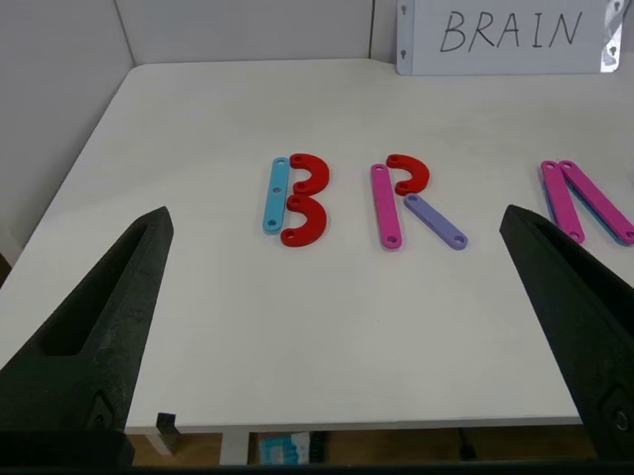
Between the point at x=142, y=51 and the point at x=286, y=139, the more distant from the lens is the point at x=142, y=51.
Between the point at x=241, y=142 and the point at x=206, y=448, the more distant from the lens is the point at x=241, y=142.
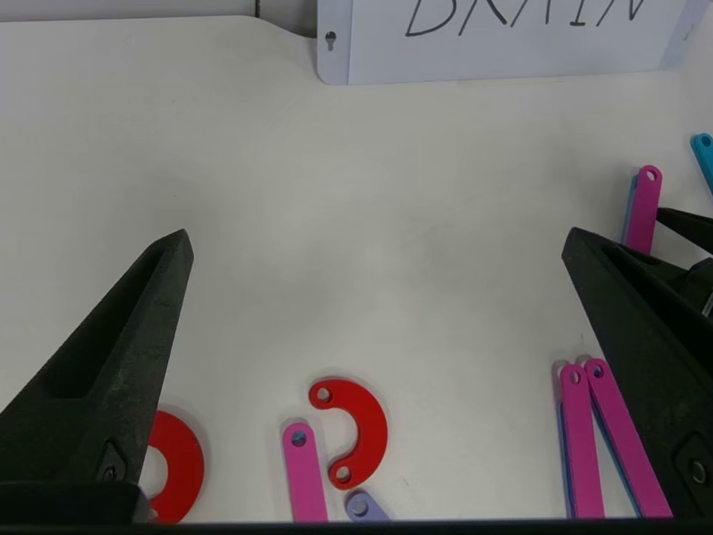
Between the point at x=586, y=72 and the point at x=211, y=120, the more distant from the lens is the point at x=586, y=72.
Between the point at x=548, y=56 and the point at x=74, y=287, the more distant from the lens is the point at x=548, y=56.
